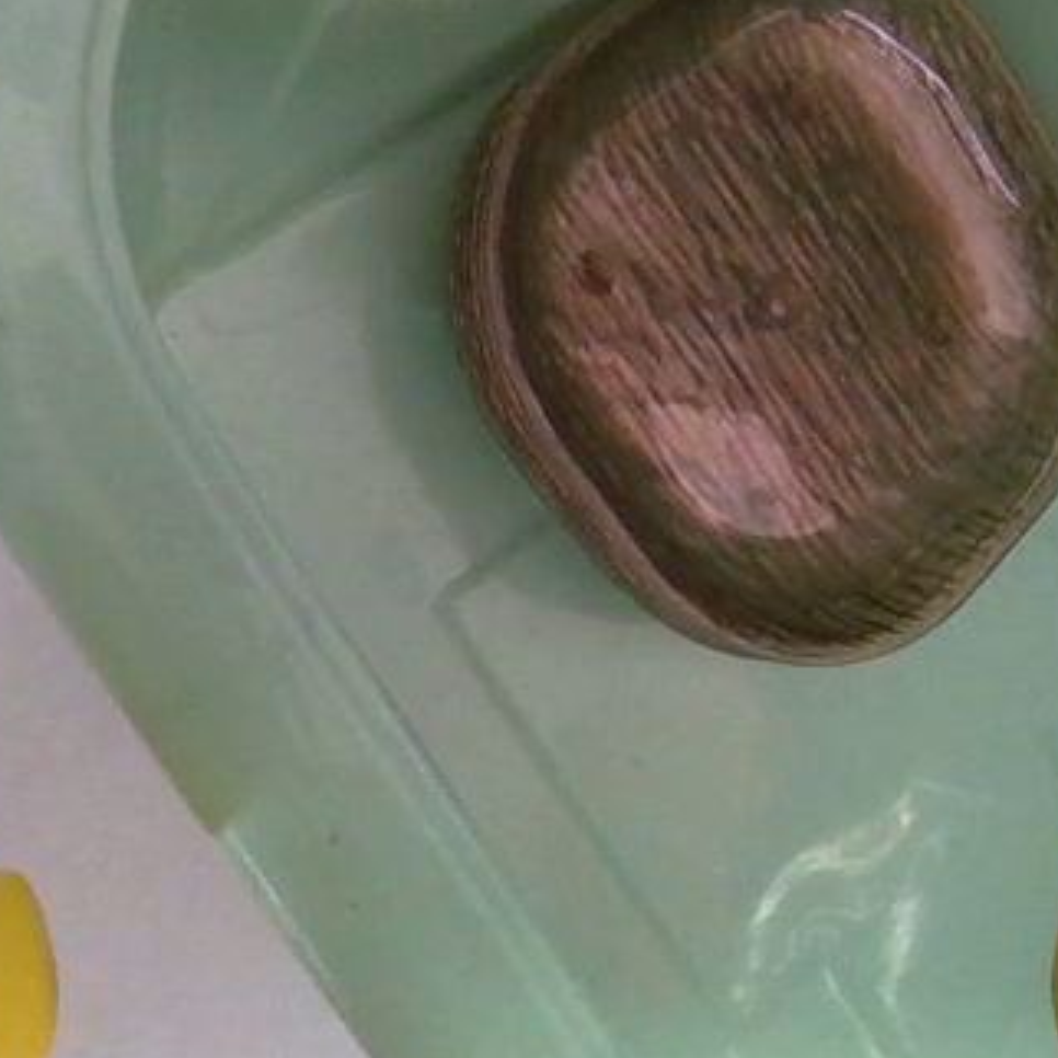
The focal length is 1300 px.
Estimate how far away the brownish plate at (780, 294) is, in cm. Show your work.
Real size: about 14.5 cm
Opposite edges: (581, 33), (1000, 556)
Apparent size = sqrt((1000 - 581)^2 + (556 - 33)^2) = 670 px
Distance from the camera = focal length * real size / apparent size = 1300 * 14.5 / 670 = 28.1 cm
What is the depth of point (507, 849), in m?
0.292
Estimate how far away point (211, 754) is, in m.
0.080
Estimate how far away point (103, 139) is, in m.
0.078
